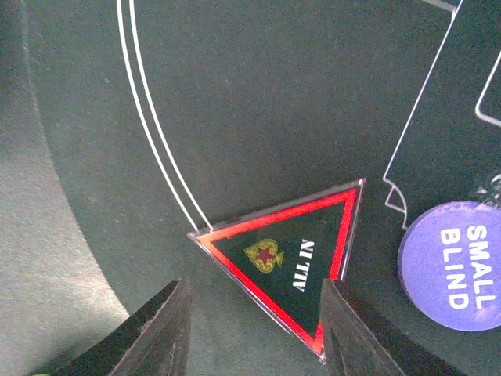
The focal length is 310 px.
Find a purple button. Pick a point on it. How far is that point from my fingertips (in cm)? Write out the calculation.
Where the fingertips would meet: pixel (256, 295), depth ≈ 9.6 cm
Purple button: pixel (449, 254), depth ≈ 11.0 cm
Forward = object depth − fingertip depth = 11.0 − 9.6 = 1.4 cm
Right of the fingertips ≈ 7.1 cm
Down from the fingertips ≈ -1.0 cm
Straight-line distance = √(forward² + right² + down²) = √(1.4² + 7.1² + (-1.0)²) = 7.3 cm
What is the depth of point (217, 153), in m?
0.125
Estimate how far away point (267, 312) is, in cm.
12.1
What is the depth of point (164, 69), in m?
0.128
